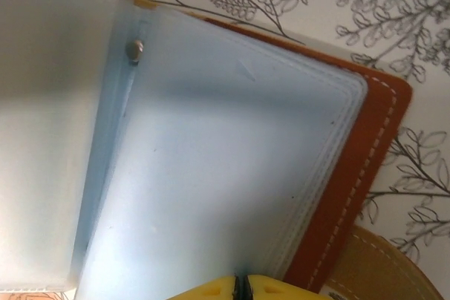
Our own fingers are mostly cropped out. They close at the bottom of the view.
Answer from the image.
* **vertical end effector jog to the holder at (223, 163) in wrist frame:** up 4.1 centimeters
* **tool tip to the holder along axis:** 0.7 centimeters
